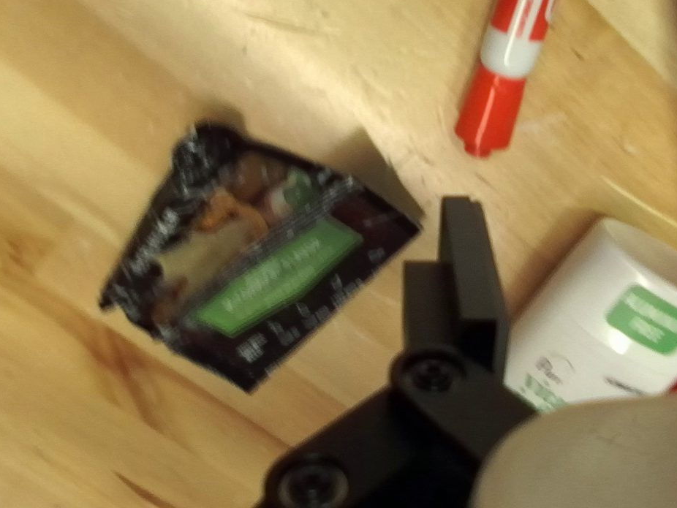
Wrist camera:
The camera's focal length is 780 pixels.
* **gripper opening for the red cap:** 1.7 centimetres
* **depth order the red cap vs the green label at (282, 278) - farther:** the green label
* **real length of the red cap:** 2.5 centimetres
